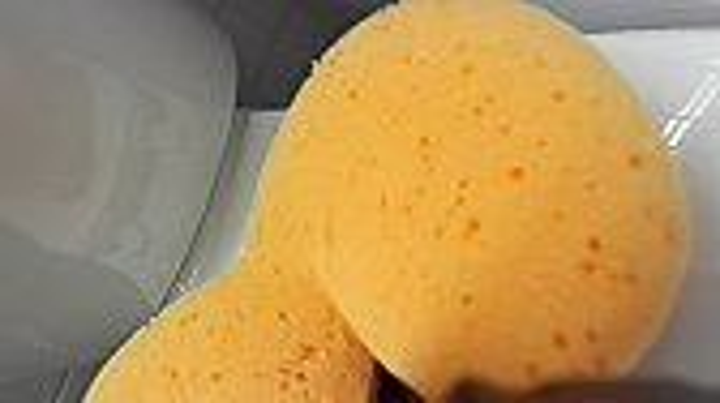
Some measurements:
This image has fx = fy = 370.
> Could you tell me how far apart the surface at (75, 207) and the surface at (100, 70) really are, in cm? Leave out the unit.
10
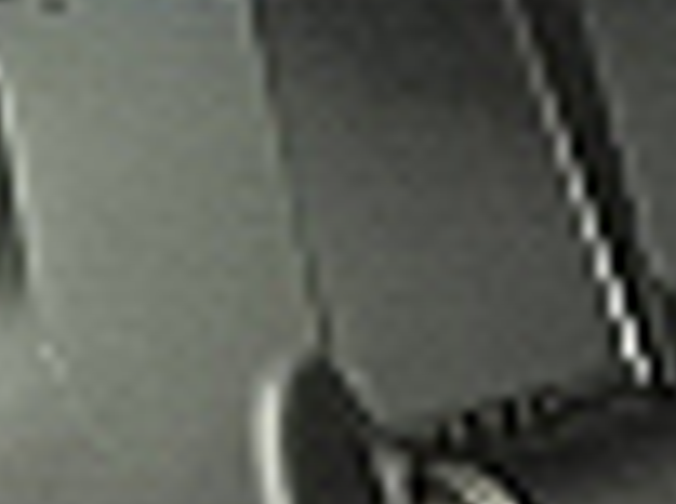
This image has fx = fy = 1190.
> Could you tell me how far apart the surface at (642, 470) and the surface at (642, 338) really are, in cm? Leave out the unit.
14
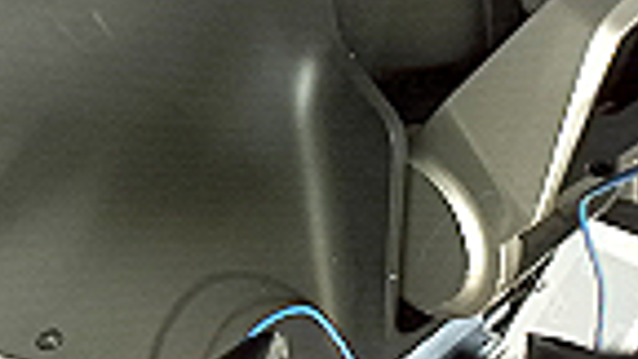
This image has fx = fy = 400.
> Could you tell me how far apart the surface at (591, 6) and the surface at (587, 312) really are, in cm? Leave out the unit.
89
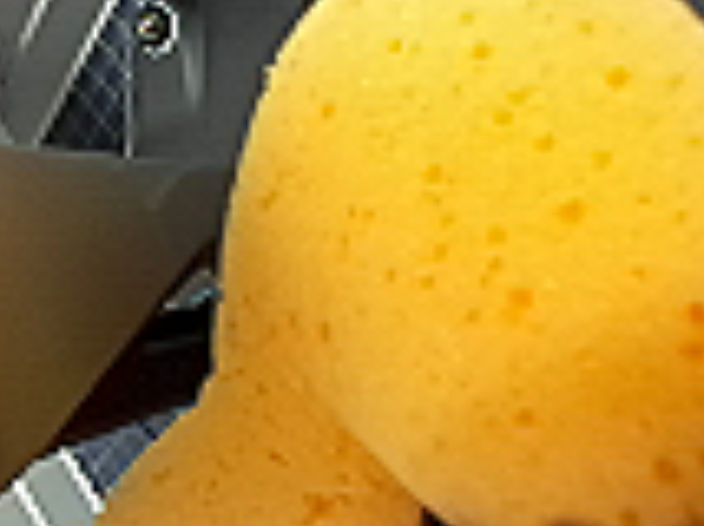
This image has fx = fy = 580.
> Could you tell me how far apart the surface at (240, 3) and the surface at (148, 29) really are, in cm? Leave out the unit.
10
